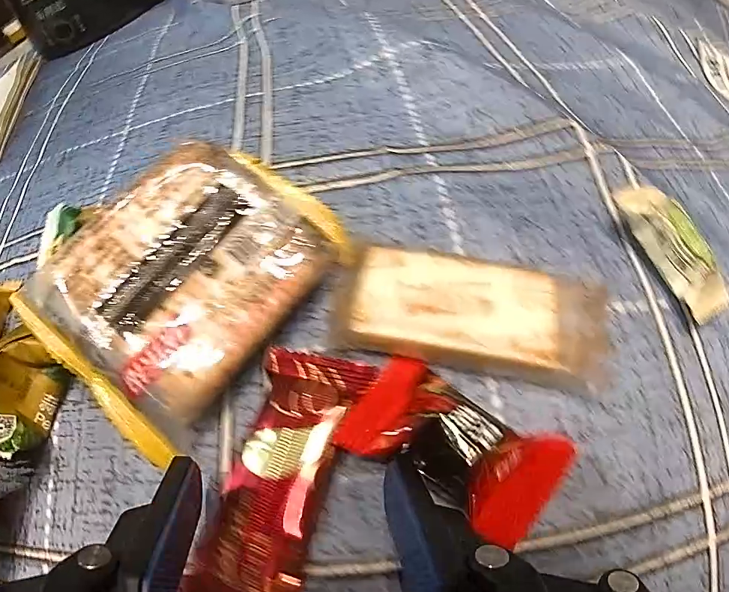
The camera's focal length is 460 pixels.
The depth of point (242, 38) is 0.258 m.
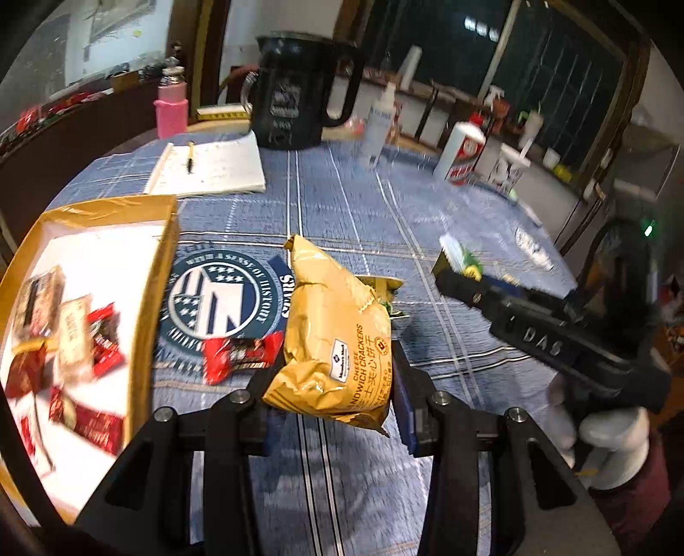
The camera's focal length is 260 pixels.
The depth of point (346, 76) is 1.194 m.
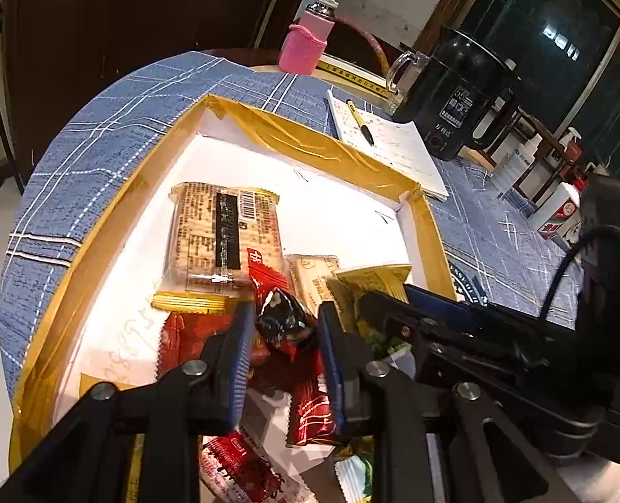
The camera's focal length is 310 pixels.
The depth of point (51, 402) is 0.085 m.
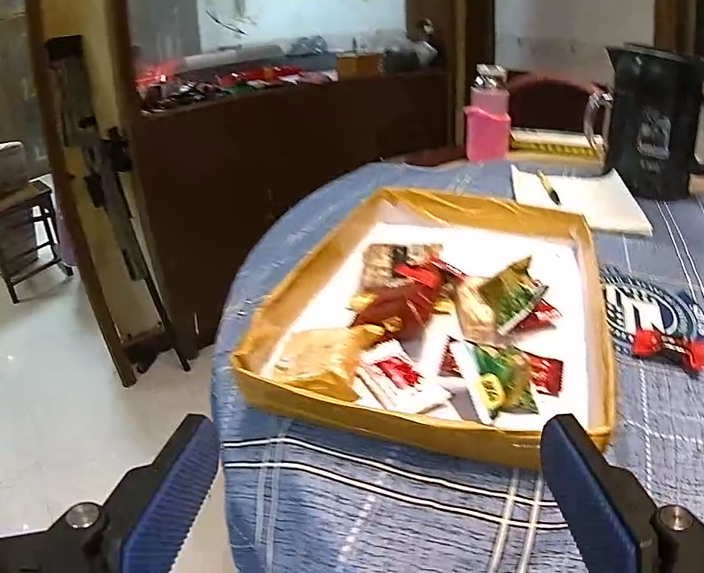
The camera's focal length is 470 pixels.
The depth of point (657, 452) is 0.229 m.
